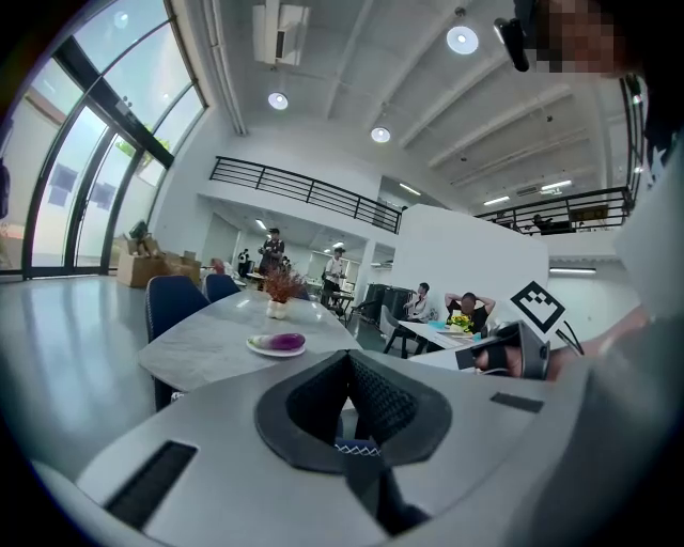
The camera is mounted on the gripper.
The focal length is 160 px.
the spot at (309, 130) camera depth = 4.15 m.
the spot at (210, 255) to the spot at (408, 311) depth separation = 1.53 m.
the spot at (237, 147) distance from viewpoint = 3.63 m.
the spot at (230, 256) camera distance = 6.12 m.
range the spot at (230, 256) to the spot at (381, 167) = 6.91 m.
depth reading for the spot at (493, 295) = 1.96 m.
